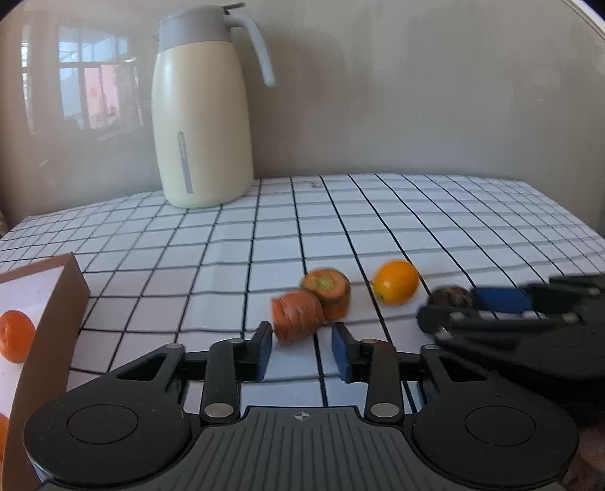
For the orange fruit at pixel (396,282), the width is 3.2 centimetres.
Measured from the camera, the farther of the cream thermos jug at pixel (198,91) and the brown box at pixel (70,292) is the cream thermos jug.
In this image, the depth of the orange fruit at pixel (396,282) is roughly 18.8 centimetres.
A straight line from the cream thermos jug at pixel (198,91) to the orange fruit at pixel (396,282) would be 29.8 centimetres long.
